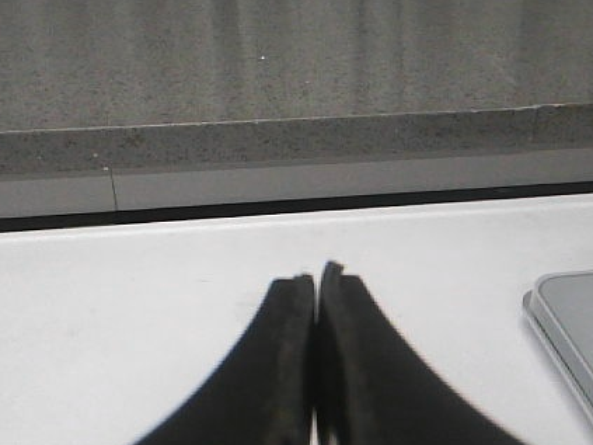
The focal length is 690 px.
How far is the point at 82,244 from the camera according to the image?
593 mm

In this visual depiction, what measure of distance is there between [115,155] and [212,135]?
0.271 ft

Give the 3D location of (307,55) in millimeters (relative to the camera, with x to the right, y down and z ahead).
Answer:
(12, -176, 712)

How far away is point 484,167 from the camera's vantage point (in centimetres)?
63.4

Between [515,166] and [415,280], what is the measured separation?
0.173 metres

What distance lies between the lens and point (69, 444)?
0.424 metres

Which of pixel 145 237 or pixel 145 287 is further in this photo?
pixel 145 237

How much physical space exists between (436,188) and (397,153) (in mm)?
62

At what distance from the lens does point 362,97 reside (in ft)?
2.004

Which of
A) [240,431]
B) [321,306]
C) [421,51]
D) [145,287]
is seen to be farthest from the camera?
[421,51]

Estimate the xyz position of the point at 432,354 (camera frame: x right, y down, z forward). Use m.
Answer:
(0.093, 0.090, 0.478)

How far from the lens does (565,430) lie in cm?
42.3

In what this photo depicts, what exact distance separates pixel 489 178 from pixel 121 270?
34.1 cm

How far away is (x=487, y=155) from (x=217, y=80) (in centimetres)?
26.3

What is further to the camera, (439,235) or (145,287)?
(439,235)

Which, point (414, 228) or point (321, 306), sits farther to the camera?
point (414, 228)

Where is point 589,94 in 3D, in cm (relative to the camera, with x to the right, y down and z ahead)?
(26.6, -11.5, 61.2)

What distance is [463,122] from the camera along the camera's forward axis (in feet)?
1.941

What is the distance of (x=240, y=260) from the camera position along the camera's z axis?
1.875ft

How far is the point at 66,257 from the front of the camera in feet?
1.896

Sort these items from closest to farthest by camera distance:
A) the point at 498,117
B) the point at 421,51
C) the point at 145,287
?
the point at 145,287 → the point at 498,117 → the point at 421,51

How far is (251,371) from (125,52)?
0.688 metres

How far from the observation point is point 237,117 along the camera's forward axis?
1.899ft
